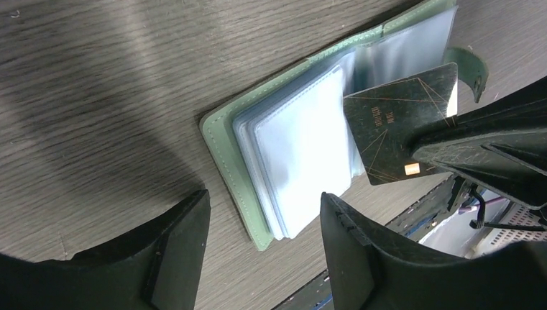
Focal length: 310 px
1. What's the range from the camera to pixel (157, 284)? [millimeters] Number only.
79
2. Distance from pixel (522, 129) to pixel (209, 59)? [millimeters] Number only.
154
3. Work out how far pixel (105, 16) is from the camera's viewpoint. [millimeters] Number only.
89
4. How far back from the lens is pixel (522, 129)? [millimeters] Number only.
154
